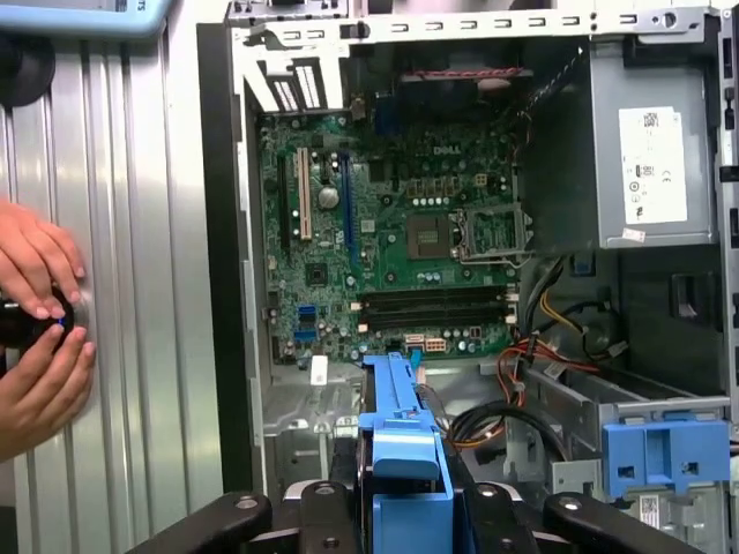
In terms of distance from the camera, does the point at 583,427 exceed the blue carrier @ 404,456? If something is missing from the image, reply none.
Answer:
yes
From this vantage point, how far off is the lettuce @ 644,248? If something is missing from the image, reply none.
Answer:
none
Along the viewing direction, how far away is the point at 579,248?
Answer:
approximately 33.6 cm
